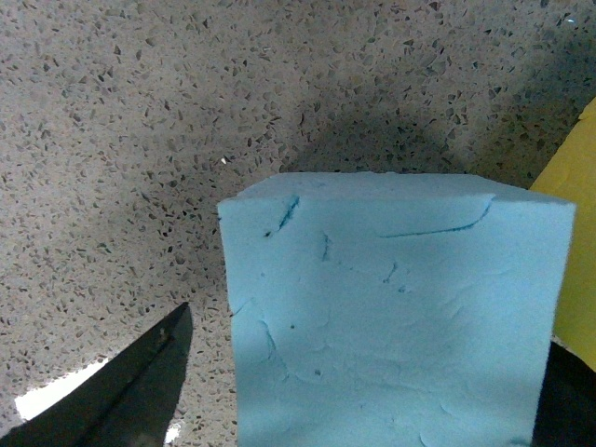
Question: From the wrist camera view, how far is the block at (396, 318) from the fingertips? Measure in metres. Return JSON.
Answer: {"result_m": 0.035}

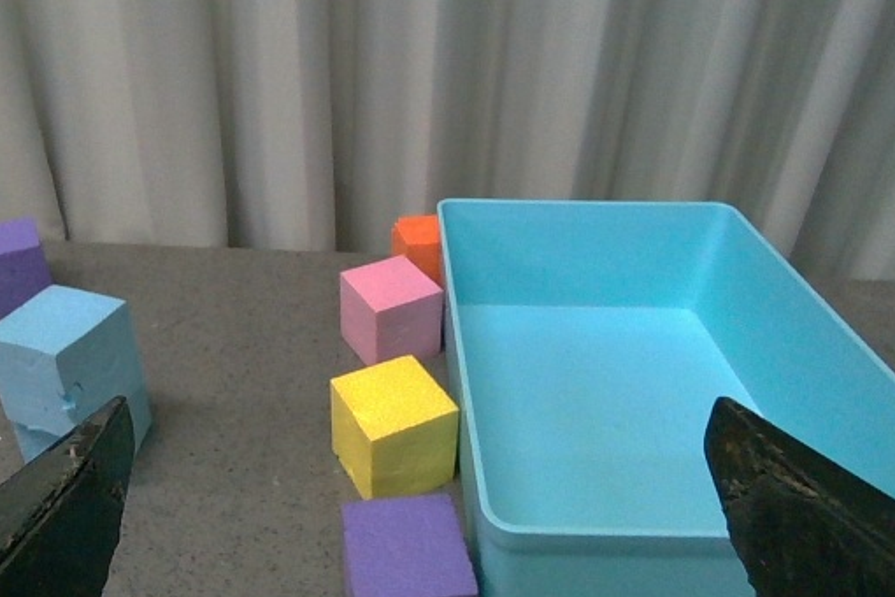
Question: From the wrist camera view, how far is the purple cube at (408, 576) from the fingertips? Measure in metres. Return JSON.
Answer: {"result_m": 0.254}

